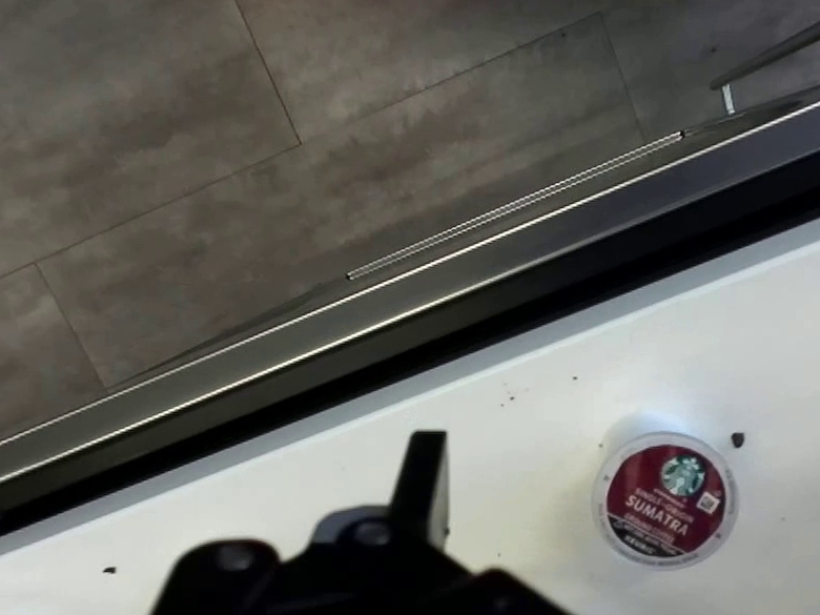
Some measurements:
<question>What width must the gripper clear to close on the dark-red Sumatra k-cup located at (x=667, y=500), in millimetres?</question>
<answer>Roughly 48 mm.</answer>
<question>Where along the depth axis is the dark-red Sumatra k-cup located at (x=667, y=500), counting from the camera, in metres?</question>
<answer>0.257 m from the camera.</answer>
